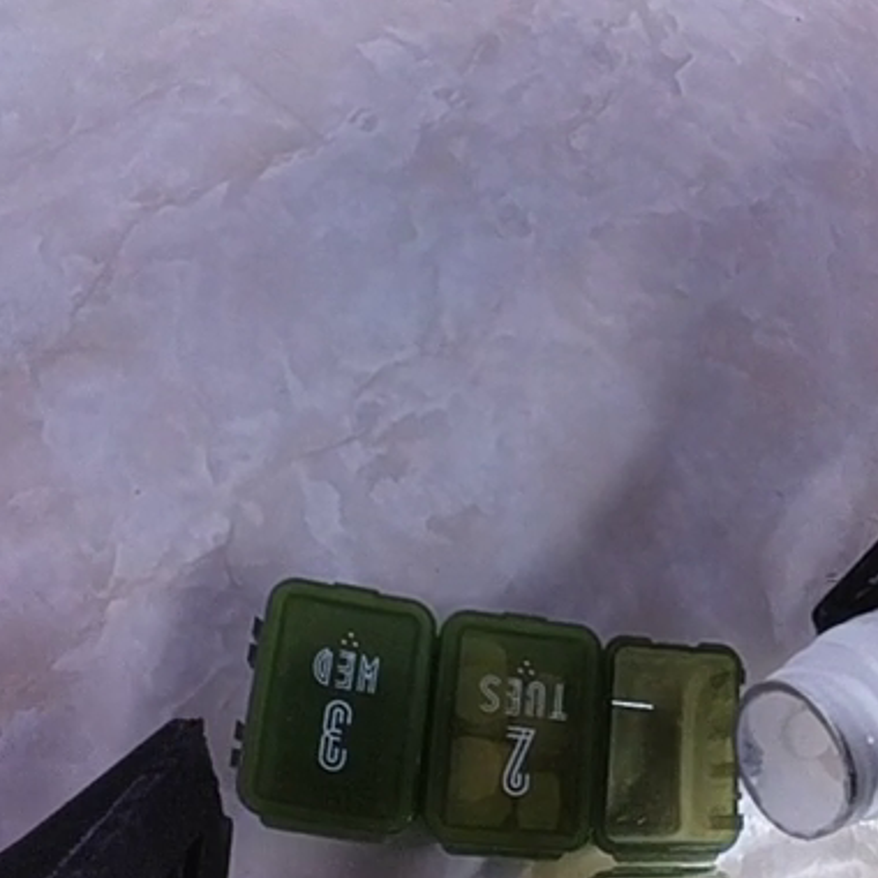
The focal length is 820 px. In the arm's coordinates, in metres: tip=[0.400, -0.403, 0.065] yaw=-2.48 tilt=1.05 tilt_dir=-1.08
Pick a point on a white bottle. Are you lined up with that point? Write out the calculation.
White bottle: pixel (823, 726)
Spot straight below the gripper: (506, 780)
Error right in the image ≈ 0.035 m
Error up in the image ≈ 0.003 m
Image right, in the arm's axes = (cos(yaw), sin(yaw)) = (cos(-2.48), sin(-2.48)) = (-0.789, -0.614)
Image up, in the arm's axes = (-sin(yaw), cos(yaw)) = (0.614, -0.789)
Move = error right × image right + error up × image up = 0.035 × (-0.789, -0.614) + 0.003 × (0.614, -0.789) = (-0.026, -0.024) m
New position = tip + move = (0.400, -0.403) + (-0.026, -0.024) = (0.374, -0.427) m
Length of the move = √((-0.026)² + (-0.024)²) = 0.035 m
Lined up (within 0.02 m)? 0.035 ≥ 0.02, so no
